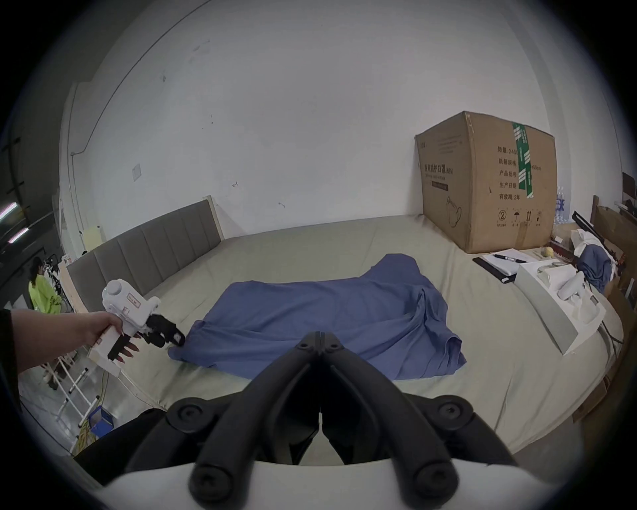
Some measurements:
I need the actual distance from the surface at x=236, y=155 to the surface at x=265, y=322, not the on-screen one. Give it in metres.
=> Roughly 1.217 m in a straight line.
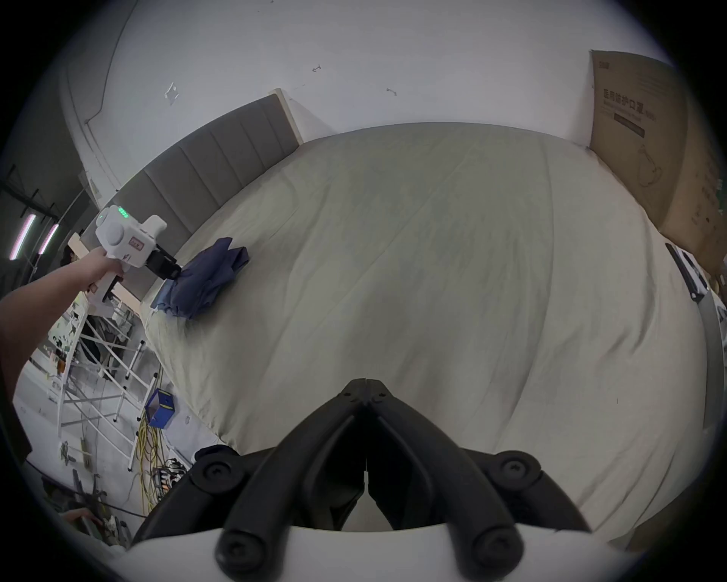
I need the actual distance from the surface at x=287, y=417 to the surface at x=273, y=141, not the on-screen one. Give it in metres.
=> Roughly 1.181 m in a straight line.
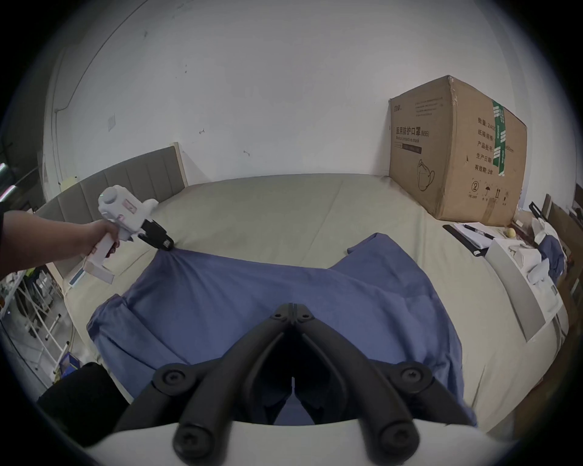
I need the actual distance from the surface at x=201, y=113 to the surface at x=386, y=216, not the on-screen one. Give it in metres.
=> Roughly 1.307 m in a straight line.
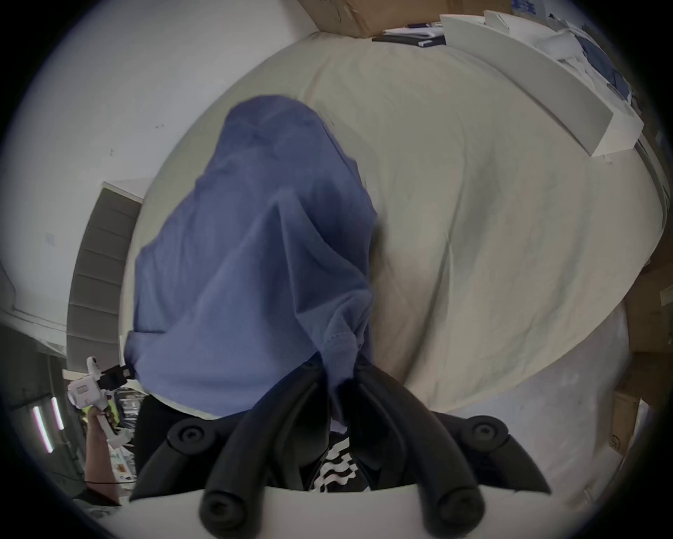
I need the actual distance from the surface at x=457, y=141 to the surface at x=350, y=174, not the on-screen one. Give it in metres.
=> Roughly 0.094 m in a straight line.
